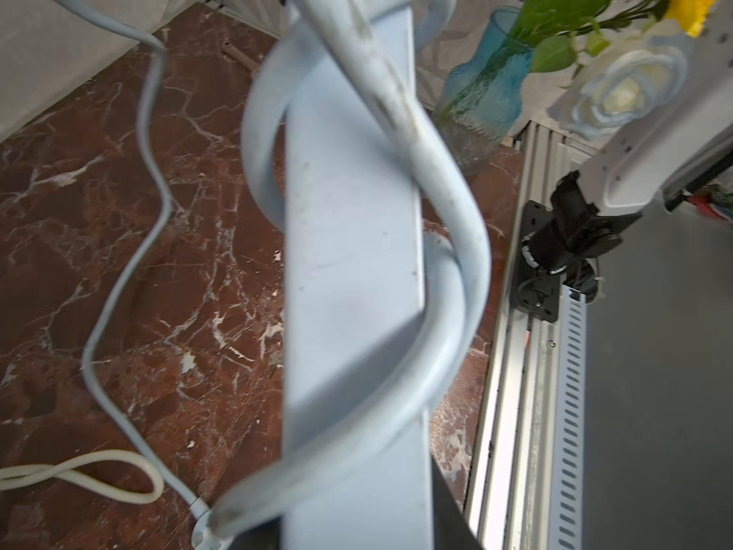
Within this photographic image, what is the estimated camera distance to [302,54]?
2.41 inches

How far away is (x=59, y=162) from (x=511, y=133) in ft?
2.50

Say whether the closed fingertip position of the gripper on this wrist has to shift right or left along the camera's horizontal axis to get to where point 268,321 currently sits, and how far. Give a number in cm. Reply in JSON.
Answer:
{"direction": "left", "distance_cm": 11.8}

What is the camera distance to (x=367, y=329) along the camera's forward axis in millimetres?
63

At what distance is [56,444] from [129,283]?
16.1 centimetres

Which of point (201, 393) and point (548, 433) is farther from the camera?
point (548, 433)

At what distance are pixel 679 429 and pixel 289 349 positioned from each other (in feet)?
1.96

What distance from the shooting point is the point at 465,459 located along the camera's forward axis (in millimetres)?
357

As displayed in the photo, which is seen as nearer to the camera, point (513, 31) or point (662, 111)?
point (662, 111)

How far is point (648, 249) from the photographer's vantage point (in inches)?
22.08

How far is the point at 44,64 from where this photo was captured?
443 mm

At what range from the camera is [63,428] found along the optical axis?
0.958ft

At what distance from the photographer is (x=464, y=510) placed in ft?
1.12

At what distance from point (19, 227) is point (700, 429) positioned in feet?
3.00

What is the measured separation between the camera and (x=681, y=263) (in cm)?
56.2

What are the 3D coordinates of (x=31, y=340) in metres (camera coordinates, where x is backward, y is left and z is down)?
(-0.315, 0.353, 0.065)

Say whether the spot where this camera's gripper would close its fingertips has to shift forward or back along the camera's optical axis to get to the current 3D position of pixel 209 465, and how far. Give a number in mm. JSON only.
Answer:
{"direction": "forward", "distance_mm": 209}

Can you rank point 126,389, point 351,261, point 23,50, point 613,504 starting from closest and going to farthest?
1. point 351,261
2. point 126,389
3. point 613,504
4. point 23,50

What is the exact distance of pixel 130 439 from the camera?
29.9 centimetres

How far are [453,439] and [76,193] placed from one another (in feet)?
1.82

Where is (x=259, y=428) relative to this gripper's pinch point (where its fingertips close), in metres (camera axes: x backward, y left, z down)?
(-0.231, 0.112, 0.103)

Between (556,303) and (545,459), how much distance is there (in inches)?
7.84

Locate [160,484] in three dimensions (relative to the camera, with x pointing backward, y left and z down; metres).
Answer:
(-0.288, 0.197, 0.186)

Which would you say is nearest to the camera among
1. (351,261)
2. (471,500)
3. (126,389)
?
(351,261)

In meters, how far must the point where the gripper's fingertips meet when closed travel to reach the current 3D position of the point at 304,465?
0.04

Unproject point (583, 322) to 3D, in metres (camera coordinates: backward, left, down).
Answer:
(-0.467, -0.323, 0.066)

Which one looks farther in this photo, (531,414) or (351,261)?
(531,414)
